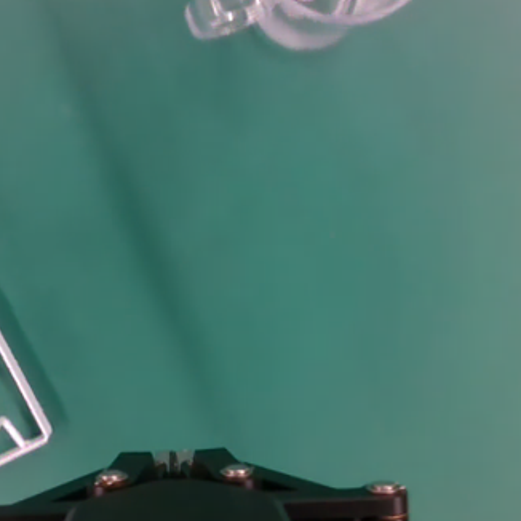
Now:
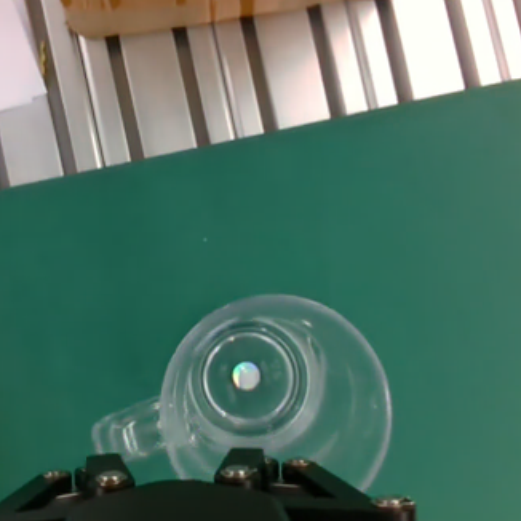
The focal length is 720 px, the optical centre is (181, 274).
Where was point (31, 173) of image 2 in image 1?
out of view
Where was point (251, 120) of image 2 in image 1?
out of view
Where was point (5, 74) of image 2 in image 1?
out of view
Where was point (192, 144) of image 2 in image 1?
out of view
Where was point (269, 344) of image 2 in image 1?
out of view
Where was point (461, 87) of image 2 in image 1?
out of view
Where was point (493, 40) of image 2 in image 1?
out of view
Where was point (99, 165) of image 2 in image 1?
out of view
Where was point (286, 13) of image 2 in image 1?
out of view
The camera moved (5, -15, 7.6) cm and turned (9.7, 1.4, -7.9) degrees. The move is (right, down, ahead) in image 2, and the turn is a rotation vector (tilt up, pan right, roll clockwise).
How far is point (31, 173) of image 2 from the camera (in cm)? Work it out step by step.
In image 1: out of view, so can't triangulate
Depth: about 41.9 cm
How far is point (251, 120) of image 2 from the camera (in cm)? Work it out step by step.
In image 1: out of view, so can't triangulate
Depth: about 42.2 cm
